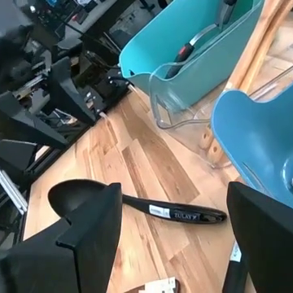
how far r the fingers from the black plastic ladle handle near (168,213)
In cm, please. Format: JSON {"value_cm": 23.6}
